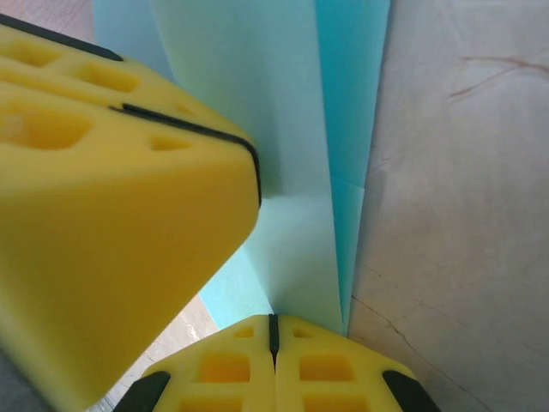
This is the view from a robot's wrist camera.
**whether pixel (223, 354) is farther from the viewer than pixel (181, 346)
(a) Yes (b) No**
b

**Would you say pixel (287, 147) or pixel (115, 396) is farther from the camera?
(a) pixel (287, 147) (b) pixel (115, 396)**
b

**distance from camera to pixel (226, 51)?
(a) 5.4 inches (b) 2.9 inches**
b

